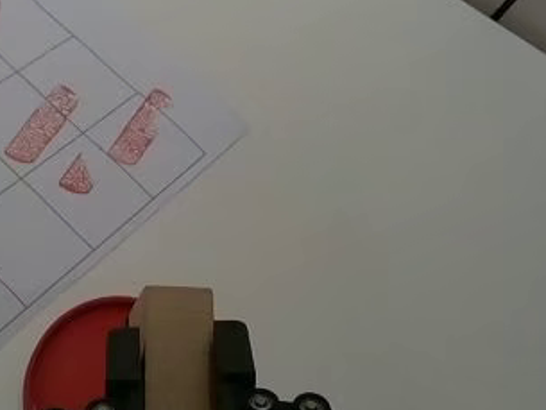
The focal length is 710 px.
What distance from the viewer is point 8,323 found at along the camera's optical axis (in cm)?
22.3

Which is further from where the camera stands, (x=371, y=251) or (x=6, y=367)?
(x=371, y=251)

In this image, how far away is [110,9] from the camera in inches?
11.42

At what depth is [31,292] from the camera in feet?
0.757

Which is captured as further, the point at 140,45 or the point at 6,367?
the point at 140,45

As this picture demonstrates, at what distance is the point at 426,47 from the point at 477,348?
13.9 cm

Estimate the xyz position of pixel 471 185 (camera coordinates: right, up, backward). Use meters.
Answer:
(0.082, 0.009, -0.315)

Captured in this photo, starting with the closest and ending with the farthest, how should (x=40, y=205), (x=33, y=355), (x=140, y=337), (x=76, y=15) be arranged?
(x=140, y=337) → (x=33, y=355) → (x=40, y=205) → (x=76, y=15)

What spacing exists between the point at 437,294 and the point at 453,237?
27mm

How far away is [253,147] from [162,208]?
0.158 feet

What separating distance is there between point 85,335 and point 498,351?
158 millimetres

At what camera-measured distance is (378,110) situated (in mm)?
316

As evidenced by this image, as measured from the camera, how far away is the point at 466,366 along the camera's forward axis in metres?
0.280

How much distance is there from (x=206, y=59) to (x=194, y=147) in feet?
0.143

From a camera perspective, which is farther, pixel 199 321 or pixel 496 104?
pixel 496 104

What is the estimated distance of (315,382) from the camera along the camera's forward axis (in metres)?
0.257

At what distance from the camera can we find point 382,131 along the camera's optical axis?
311 millimetres

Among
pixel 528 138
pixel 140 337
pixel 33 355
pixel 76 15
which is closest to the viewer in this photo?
pixel 140 337

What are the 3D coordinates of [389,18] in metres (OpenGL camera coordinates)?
(0.054, 0.088, -0.341)

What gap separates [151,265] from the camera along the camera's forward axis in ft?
0.824

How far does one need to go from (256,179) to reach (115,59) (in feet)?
0.248

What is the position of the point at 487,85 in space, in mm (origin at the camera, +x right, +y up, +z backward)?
(97, 56, -341)

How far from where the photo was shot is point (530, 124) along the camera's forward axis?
33.9cm
